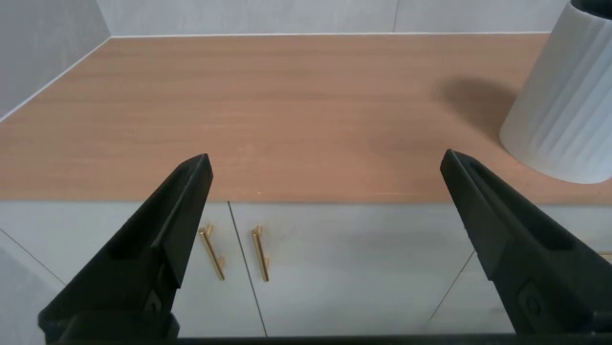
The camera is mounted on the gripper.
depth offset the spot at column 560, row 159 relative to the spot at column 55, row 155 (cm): -8.8
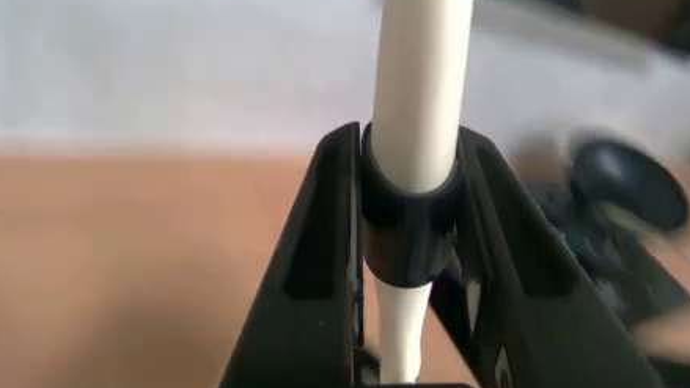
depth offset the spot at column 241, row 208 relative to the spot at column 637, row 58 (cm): -40.8
